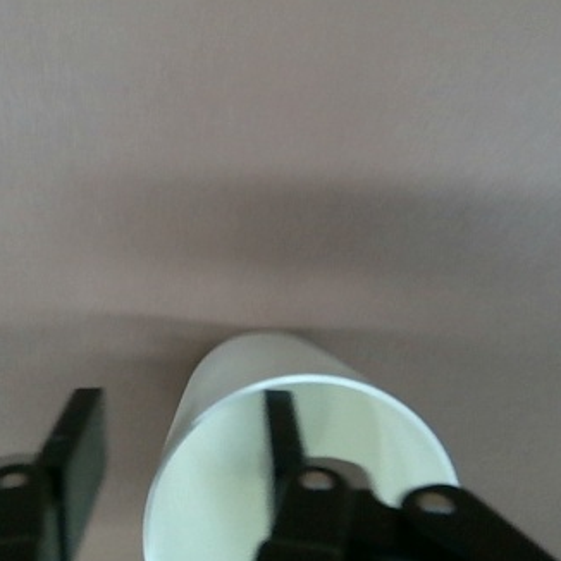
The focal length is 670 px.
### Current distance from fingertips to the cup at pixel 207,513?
About 0.054 metres straight-line.

